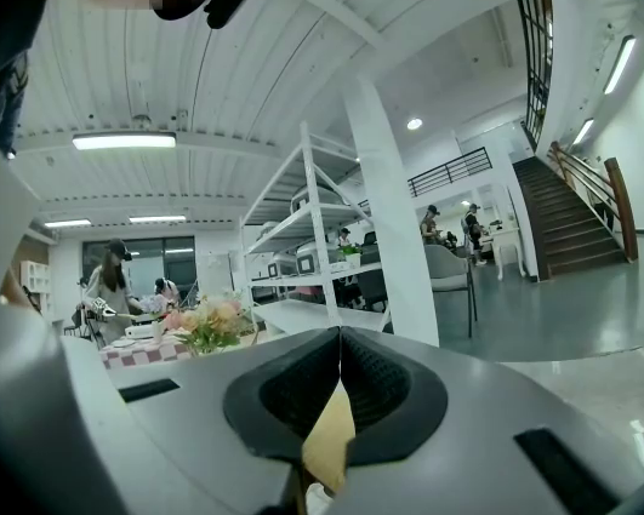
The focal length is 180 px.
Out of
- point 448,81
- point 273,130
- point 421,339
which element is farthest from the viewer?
point 448,81

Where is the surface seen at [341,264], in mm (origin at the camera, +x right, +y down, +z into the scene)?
(120, 46, 1139)

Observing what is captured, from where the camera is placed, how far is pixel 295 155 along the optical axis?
1100mm

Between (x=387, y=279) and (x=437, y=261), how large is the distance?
444 mm

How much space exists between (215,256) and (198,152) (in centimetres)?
334.3

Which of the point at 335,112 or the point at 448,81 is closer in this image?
the point at 335,112

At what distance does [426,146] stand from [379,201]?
6.556m

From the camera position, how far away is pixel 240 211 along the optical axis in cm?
448.2

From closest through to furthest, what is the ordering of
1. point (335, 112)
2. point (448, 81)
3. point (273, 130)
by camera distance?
point (335, 112)
point (273, 130)
point (448, 81)

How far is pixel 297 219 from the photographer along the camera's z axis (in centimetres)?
114.9

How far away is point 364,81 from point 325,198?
1154 mm

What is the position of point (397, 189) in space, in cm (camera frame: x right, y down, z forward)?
(49.4, -44.9, 109.5)

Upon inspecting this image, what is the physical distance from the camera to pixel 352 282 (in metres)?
2.351

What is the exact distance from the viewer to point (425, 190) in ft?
18.968

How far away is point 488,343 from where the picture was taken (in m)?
0.950

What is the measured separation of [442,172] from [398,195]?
586.5cm

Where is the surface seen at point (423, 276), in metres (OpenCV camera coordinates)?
(0.673, 0.140, 1.109)

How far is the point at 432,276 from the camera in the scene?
1258 mm

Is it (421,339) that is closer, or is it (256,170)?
(421,339)

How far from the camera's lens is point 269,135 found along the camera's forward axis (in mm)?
2089

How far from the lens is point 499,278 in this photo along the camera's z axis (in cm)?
209.4

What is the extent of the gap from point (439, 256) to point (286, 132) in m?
2.314

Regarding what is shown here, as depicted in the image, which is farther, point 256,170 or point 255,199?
point 255,199
